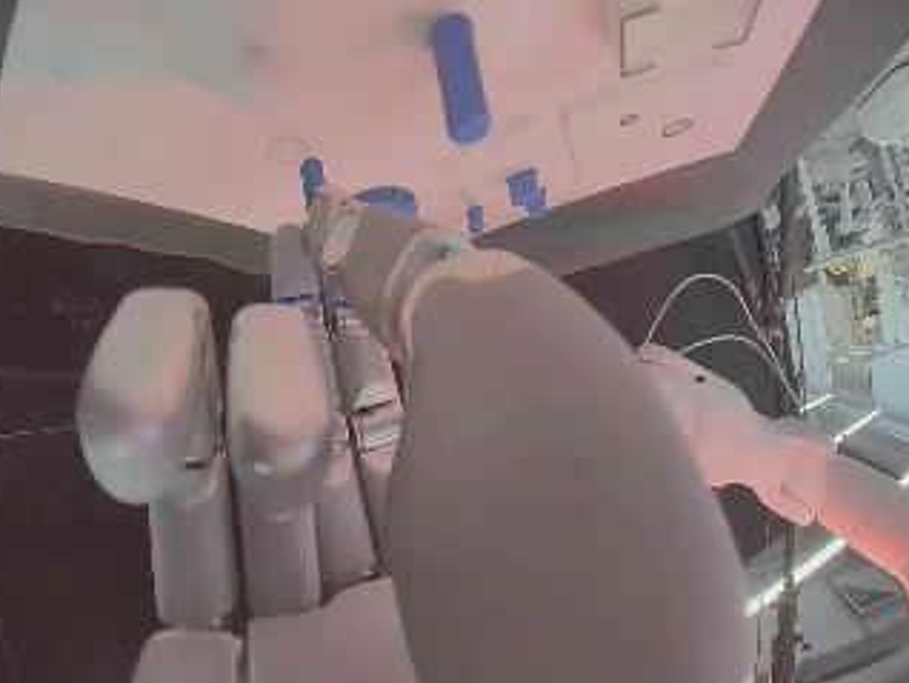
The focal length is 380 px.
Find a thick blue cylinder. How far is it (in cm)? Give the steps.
Position in the image: (453, 41)
Endpoints: (448, 15), (471, 141)
Apparent size = √((471 − 448)² + (141 − 15)²) = 128 px
Actual size ≈ 4.5 cm
Depth = focal length × actual size / apparent size = 380 × 4.5 / 128 = 13.4 cm
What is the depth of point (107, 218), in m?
0.192
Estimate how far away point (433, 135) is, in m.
0.217
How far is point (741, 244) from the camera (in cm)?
65.5
